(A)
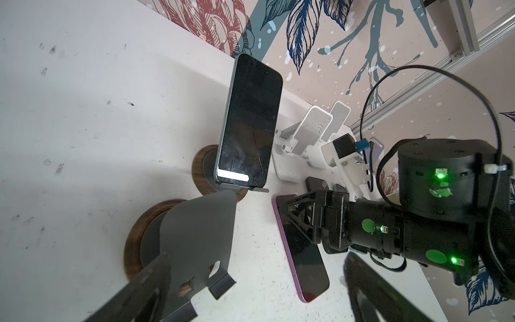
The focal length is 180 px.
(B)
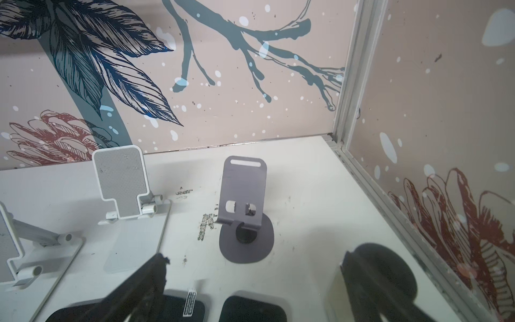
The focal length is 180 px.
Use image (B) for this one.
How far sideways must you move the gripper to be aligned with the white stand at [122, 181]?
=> Left by 18 centimeters
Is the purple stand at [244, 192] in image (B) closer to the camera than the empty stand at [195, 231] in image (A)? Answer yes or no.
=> No
